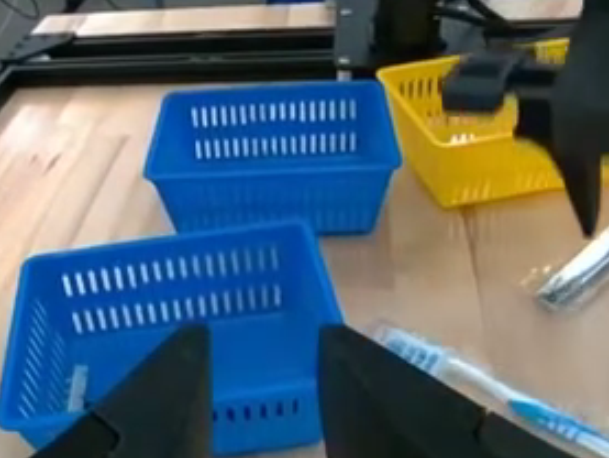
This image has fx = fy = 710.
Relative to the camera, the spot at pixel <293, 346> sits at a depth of 383 mm.
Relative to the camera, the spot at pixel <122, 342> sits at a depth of 382 mm.
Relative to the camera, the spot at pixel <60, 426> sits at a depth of 279 mm.
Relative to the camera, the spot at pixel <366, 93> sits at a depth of 504 mm.
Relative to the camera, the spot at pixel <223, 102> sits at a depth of 506 mm.
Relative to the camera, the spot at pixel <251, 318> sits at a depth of 398 mm.
